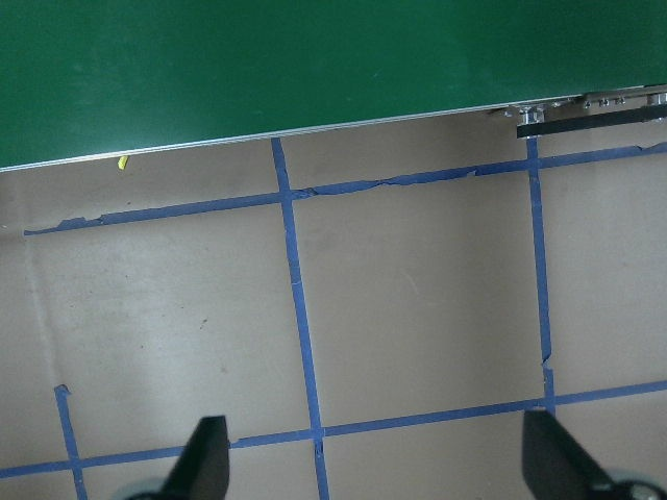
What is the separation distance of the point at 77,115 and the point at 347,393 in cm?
34.5

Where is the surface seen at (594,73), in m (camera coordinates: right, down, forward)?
(0.204, -0.140, 0.382)

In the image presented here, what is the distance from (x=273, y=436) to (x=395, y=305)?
0.598ft

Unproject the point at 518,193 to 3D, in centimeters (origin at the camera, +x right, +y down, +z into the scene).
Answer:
(17.4, -5.4, 46.4)

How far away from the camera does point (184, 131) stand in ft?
1.229

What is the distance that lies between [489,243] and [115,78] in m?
0.356

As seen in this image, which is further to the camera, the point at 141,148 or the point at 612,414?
the point at 612,414

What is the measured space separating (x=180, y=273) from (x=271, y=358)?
122 mm

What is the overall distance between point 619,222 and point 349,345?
0.952 ft

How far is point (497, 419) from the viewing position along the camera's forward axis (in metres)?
0.492

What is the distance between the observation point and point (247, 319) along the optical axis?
47.3cm

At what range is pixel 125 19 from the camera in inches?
14.36

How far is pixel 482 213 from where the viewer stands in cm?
46.6

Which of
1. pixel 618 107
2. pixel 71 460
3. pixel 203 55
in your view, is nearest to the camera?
pixel 203 55

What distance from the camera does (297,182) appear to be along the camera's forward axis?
45.8 cm

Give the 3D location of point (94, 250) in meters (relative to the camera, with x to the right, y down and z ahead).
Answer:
(-0.233, 0.001, 0.461)

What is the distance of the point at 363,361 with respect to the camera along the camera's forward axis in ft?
1.578

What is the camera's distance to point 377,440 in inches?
19.34

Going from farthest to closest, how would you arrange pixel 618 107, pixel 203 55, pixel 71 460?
1. pixel 71 460
2. pixel 618 107
3. pixel 203 55

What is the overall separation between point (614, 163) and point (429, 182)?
17.9cm

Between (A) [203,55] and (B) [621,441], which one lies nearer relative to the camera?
(A) [203,55]

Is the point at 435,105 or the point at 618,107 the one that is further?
the point at 618,107

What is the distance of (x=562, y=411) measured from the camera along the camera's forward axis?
1.613 feet
